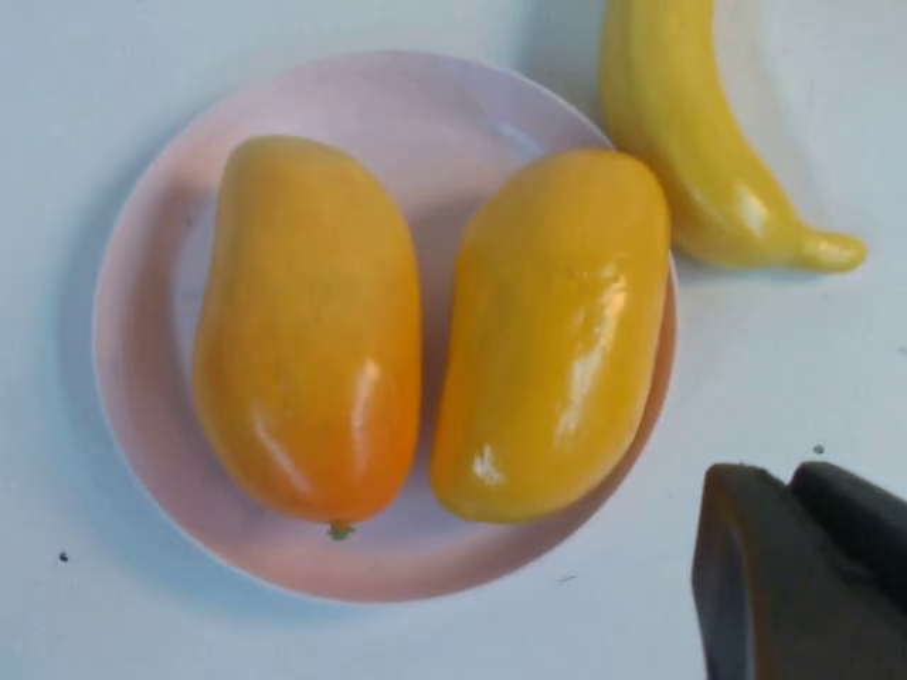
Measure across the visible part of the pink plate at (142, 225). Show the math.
True size ≈ 18.6 cm
Edges: (264, 81), (494, 578)
Size in pixels = √((494 - 264)² + (578 - 81)²) = 548 px
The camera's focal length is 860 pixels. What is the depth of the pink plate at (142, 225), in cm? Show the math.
Distance = focal length · true size / size in pixels = 860 · 18.6 / 548 = 29.2 cm
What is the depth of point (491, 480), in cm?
23.9
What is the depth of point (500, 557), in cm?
26.6
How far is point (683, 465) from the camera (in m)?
0.29
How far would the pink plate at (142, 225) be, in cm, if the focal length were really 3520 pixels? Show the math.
Distance = focal length · true size / size in pixels = 3520 · 18.6 / 548 = 119.5 cm
